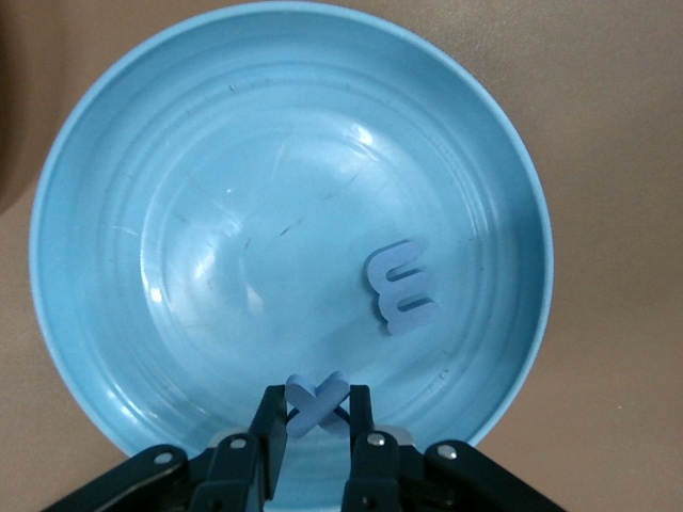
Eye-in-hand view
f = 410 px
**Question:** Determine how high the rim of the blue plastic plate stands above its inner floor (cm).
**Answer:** ~2.3 cm.

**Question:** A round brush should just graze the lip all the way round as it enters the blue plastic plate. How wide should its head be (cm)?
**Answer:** ~19.2 cm.

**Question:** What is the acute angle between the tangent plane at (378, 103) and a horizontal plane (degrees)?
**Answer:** ~22°.

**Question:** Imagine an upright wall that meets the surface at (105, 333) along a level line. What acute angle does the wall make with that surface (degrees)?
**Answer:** ~66°.

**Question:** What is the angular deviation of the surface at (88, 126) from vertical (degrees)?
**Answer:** ~42°.

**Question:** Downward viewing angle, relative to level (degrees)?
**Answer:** ~80°.

